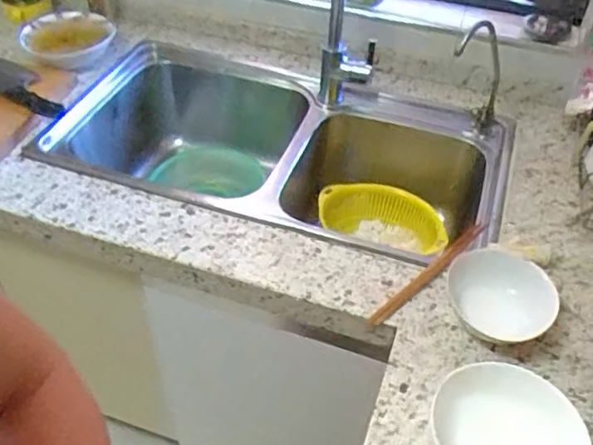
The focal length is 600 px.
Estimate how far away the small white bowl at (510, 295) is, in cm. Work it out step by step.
Endpoints: (448, 295), (558, 295)
Real size ≈ 13.8 cm
Size in the image = 558 - 448 = 110 px
Distance from the camera = focal length × real size / size in the image = 600 × 13.8 / 110 = 75.3 cm
